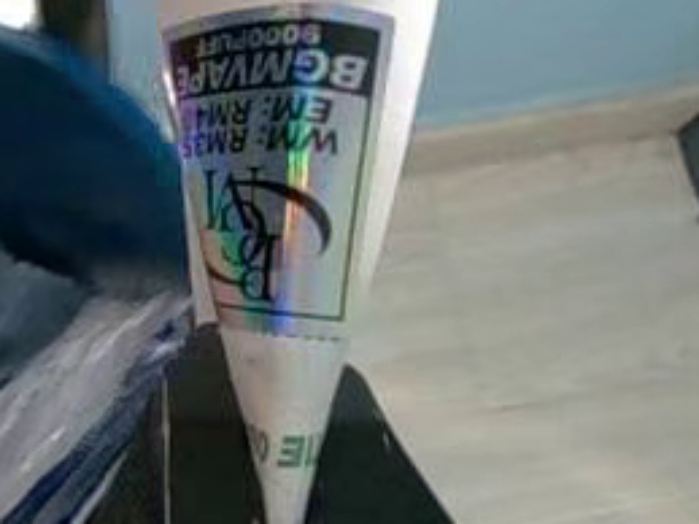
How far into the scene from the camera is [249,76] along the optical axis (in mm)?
69

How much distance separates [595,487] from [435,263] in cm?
17.4

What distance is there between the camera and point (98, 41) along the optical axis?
1.628 ft

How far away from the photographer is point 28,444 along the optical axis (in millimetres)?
447

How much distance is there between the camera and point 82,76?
43.6 cm

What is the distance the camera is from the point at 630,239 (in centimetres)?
80.6

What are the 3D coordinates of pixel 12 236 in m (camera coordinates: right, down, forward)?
(-0.187, -0.014, 0.594)

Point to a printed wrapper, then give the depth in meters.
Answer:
(298,44), 0.068 meters

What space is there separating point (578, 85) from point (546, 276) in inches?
5.15

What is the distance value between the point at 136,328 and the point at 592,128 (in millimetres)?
447

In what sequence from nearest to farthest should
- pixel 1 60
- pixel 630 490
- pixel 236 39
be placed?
pixel 236 39, pixel 1 60, pixel 630 490

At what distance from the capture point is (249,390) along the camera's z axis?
7.5 centimetres

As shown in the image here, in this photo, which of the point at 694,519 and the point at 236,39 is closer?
the point at 236,39

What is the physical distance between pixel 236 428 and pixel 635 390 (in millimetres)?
727

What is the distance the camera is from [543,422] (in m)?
0.75

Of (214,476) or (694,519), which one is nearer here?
(214,476)

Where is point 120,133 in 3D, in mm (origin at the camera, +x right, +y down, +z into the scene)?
(-94, -53, 441)

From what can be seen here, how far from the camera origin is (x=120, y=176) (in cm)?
47.3
